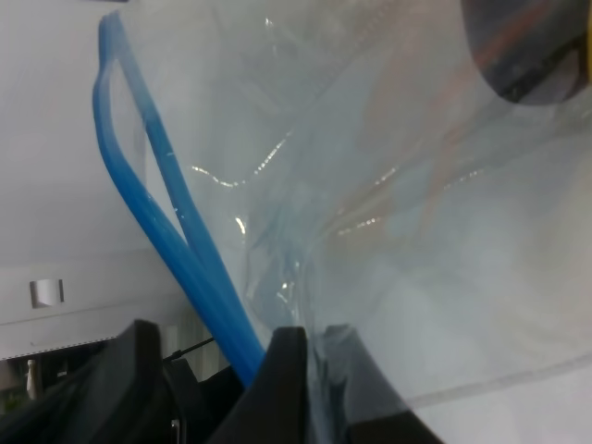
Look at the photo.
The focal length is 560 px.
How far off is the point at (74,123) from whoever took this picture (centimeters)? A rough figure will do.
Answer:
88 cm
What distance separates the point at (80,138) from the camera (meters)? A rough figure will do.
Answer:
0.90 m
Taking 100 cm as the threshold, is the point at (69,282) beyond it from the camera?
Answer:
yes
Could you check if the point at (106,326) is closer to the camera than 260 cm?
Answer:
yes
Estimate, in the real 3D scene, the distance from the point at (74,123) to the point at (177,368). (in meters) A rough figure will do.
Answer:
0.44 m
